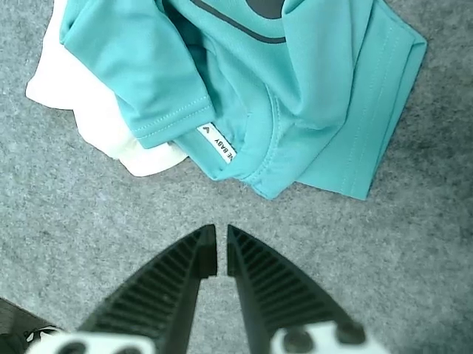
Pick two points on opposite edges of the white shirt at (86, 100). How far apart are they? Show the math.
Physical size ≈ 13.2 cm
Edges: (43, 44), (145, 176)
Apparent size = √((145 − 43)² + (176 − 44)²) = 167 px
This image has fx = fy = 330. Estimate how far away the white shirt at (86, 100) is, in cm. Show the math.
Depth = focal length × physical size / apparent size = 330 × 13.2 / 167 = 26.1 cm
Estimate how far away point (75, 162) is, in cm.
27.7
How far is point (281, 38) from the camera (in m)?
0.202
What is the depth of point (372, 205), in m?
0.231
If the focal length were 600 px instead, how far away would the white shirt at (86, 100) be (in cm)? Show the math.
Depth = focal length × physical size / apparent size = 600 × 13.2 / 167 = 47.4 cm
